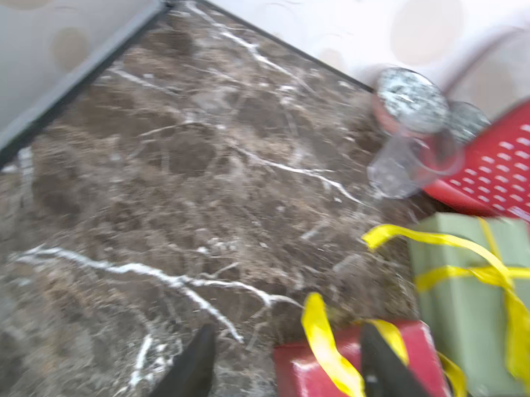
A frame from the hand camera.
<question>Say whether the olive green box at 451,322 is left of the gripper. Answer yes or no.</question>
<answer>no</answer>
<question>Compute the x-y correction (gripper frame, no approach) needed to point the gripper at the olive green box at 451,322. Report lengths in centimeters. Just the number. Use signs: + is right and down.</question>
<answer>(17.1, 13.4)</answer>
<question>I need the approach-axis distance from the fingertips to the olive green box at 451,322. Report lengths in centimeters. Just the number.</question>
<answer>11.1</answer>
